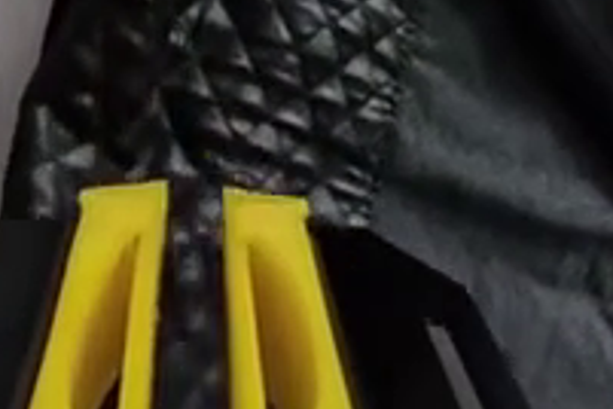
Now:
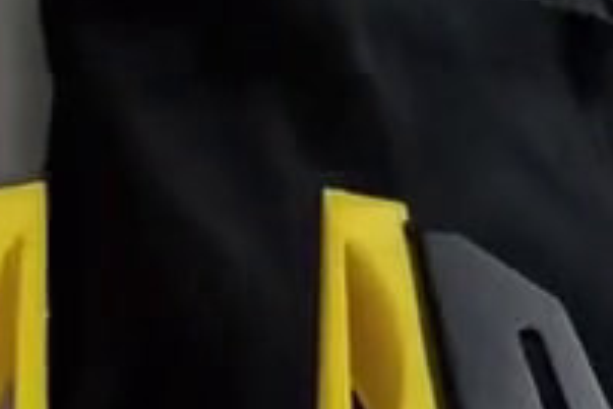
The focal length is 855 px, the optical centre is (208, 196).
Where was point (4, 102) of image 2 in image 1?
out of view
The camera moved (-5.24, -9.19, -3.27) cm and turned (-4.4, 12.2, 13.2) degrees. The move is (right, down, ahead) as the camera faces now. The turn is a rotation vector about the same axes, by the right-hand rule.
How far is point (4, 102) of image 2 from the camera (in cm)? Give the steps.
Same point in image 1: out of view, so can't triangulate
Depth ≈ 21.5 cm
